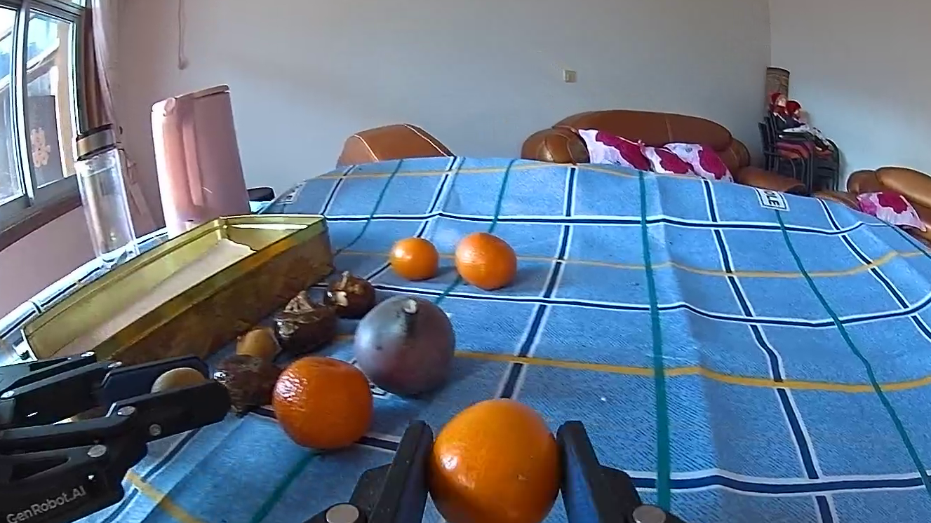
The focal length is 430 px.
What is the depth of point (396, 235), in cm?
45.3
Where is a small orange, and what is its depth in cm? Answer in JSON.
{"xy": [495, 460], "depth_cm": 9.6}
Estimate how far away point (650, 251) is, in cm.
37.4
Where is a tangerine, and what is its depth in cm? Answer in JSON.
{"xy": [484, 259], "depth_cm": 31.6}
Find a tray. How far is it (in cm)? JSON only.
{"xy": [203, 315], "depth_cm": 25.2}
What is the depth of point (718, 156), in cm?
265.5
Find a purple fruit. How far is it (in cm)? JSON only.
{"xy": [406, 341], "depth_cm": 19.6}
